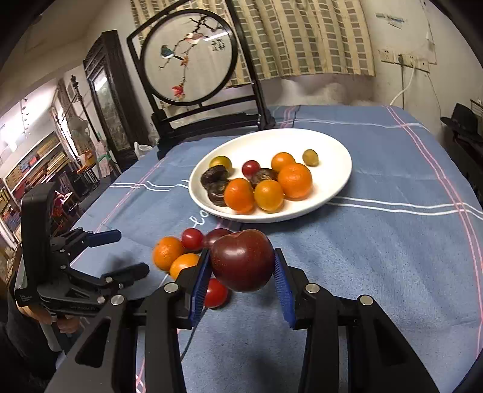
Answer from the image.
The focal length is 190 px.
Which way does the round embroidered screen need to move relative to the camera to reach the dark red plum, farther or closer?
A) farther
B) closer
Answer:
B
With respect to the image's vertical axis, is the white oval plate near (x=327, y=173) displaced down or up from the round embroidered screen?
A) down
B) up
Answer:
A
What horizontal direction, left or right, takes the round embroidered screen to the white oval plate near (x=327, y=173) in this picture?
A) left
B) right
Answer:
B
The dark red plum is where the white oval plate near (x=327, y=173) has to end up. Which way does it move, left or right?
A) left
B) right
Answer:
A
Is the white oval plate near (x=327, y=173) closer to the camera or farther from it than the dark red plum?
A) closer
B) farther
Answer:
B
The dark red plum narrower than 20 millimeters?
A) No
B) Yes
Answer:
A
